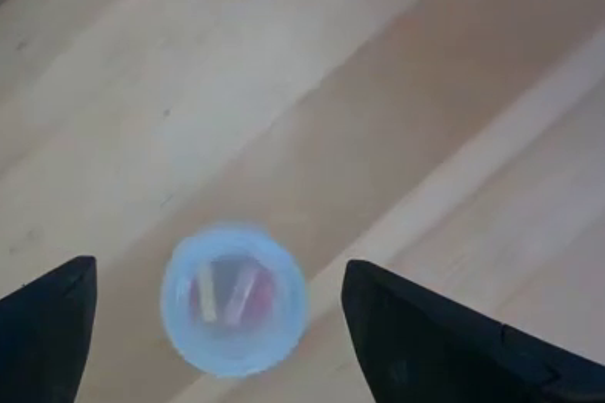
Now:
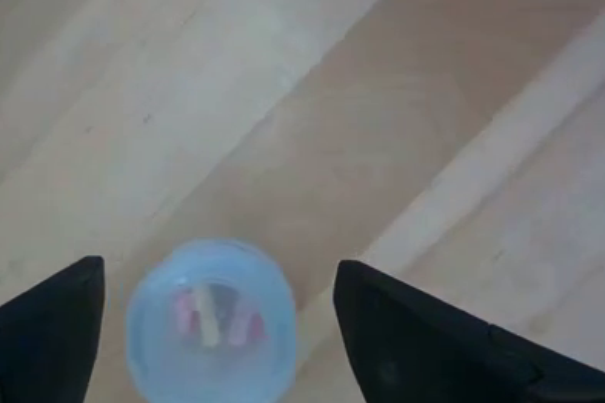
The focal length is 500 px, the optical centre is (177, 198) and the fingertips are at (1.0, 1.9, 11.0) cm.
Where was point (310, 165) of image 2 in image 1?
[312, 164]
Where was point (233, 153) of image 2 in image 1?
[244, 150]
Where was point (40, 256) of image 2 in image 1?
[59, 230]
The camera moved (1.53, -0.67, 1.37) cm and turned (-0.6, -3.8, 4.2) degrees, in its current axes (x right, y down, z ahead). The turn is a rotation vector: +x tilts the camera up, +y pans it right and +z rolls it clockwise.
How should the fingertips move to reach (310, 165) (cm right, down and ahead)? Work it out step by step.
In image 1: (312, 164)
Lens distortion: small
With the camera's turn undone = (312, 164) rotated by (0.6, 3.8, -4.2) degrees = (345, 147)
Disparity in x = 345 - 310 = 35 px
Pixels from centre = 345 - 177 = 168 px
Depth = (focal length * move right - pixels from centre * move ahead) / disparity = (500 * 1.53 - 168 * 1.37) / 35 = (765 - 230.16) / 35 = 534.84 / 35 = 15.3 cm
Right of the camera = (x - centre x) * depth / focal length = (310 - 177) * 15.3 / 500 = 4.1 cm
Down from the camera = (y - centre y) * depth / focal length = (165 - 198) * 15.3 / 500 = -1.0 cm
From the fingertips = (right, down, depth) - fingertips = (4.1, -1.0, 15.3) - (1.0, 1.9, 11.0) = (3.1, -2.9, 4.3) cm
Would the fingertips close on that exact spot? no
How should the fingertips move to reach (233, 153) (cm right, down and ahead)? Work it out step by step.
In image 1: (244, 150)
Lens distortion: small
With the camera's turn undone = (244, 150) rotated by (0.6, 3.8, -4.2) degrees = (274, 138)
Disparity in x = 274 - 233 = 41 px
Pixels from centre = 274 - 177 = 97 px
Depth = (focal length * move right - pixels from centre * move ahead) / disparity = (500 * 1.53 - 97 * 1.37) / 41 = (765 - 132.89) / 41 = 632.11 / 41 = 15.4 cm
Right of the camera = (x - centre x) * depth / focal length = (233 - 177) * 15.4 / 500 = 1.7 cm
Down from the camera = (y - centre y) * depth / focal length = (153 - 198) * 15.4 / 500 = -1.4 cm
From the fingertips = (right, down, depth) - fingertips = (1.7, -1.4, 15.4) - (1.0, 1.9, 11.0) = (0.7, -3.3, 4.4) cm
Would the fingertips close on that exact spot? no
